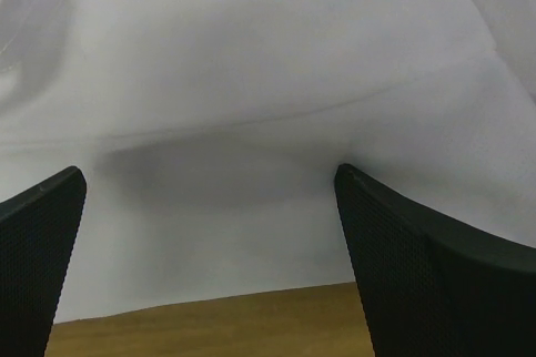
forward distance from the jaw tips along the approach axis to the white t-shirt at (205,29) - 1.5 inches.
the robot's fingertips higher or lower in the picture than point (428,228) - Higher.
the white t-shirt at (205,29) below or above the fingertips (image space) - Above.
